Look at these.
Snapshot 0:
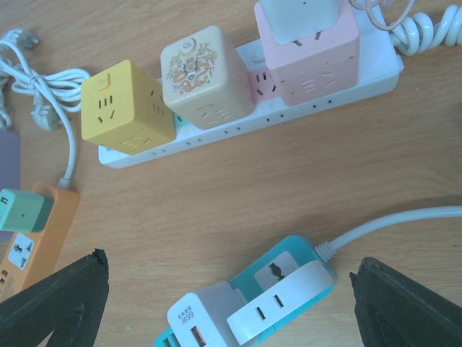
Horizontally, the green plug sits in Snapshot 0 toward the left.
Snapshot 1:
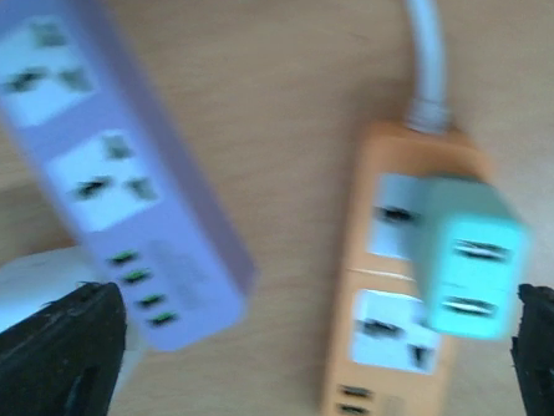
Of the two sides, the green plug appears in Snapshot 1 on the right.
